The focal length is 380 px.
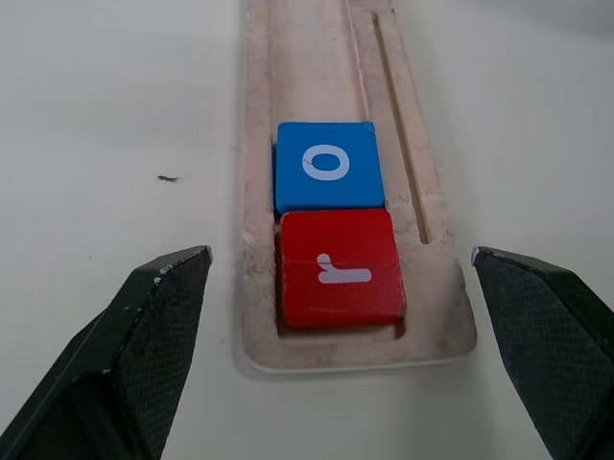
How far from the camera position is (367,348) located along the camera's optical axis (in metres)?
0.095

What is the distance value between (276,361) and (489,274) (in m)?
0.056

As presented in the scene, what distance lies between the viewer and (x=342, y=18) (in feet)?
0.498

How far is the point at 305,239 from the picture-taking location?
103 mm

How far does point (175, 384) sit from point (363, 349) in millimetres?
45

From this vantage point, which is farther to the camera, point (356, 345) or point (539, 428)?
point (356, 345)

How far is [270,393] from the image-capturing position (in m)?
0.091

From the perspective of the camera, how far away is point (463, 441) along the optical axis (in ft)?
0.289

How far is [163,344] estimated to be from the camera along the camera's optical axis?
0.071 meters

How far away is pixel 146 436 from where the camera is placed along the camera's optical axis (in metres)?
0.065

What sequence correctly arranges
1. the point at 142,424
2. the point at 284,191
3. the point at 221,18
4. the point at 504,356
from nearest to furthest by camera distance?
the point at 142,424, the point at 504,356, the point at 284,191, the point at 221,18

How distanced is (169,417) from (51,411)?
0.025 metres

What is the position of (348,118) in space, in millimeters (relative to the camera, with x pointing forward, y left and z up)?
(131, -14, 39)

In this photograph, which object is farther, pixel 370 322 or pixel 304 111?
pixel 304 111

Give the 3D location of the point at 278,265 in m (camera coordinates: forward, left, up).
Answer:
(0.103, 0.008, -0.010)

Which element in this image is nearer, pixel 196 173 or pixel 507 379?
pixel 507 379

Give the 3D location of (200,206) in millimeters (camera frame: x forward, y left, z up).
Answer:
(113, 31, 7)

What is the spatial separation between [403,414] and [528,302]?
1.53 inches

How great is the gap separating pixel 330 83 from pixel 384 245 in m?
0.068

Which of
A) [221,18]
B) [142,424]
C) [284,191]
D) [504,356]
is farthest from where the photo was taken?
[221,18]

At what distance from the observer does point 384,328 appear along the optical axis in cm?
9.7

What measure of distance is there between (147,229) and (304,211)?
1.80 inches

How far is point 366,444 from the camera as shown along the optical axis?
0.087 m
